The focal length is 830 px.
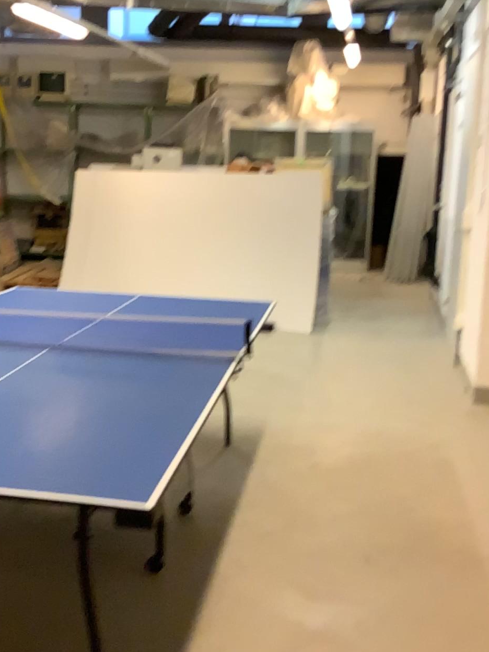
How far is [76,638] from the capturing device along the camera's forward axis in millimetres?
2658

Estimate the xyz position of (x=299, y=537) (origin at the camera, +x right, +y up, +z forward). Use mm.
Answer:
(224, -861, 3460)

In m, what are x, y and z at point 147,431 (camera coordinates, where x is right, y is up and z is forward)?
(-0.28, -0.30, 2.36)

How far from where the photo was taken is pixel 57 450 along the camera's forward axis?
2.18 meters

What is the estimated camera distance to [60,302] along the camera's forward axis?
12.4 feet

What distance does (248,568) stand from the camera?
3172 mm

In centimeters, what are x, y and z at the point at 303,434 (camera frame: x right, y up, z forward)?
(33, -61, 470)

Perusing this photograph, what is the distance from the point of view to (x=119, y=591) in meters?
2.96

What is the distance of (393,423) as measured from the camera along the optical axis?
4.98m

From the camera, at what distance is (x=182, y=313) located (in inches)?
133

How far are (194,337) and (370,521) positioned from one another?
1191mm

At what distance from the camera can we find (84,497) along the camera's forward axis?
1.98m

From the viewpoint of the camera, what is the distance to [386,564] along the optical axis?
3.27 metres
